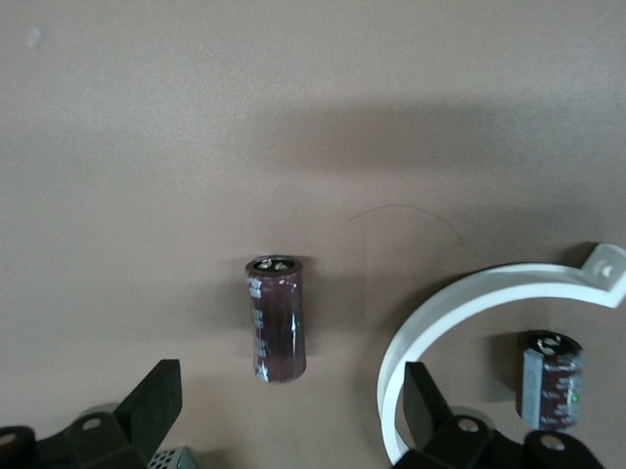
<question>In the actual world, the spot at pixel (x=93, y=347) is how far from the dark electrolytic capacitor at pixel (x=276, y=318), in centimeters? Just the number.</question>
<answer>12</answer>
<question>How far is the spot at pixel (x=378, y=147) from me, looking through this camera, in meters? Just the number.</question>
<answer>0.19</answer>
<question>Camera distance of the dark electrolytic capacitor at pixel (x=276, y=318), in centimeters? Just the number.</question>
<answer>19</answer>
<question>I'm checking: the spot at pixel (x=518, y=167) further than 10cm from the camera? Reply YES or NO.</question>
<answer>YES.</answer>
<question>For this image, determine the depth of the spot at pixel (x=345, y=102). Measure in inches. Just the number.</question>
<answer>7</answer>
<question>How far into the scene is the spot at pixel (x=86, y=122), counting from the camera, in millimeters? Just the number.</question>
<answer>188</answer>
